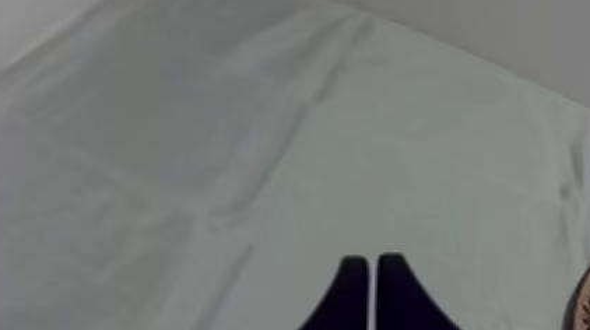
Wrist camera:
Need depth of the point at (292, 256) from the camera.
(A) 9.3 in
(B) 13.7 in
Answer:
B
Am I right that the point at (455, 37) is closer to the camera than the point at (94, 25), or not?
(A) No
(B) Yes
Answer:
A
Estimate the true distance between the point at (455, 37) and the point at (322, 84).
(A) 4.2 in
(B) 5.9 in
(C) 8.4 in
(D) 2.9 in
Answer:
C
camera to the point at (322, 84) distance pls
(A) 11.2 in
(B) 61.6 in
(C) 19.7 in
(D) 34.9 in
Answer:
C
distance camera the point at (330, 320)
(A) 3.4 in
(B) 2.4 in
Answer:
A
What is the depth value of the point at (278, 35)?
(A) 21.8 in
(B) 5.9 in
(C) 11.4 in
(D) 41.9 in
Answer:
A
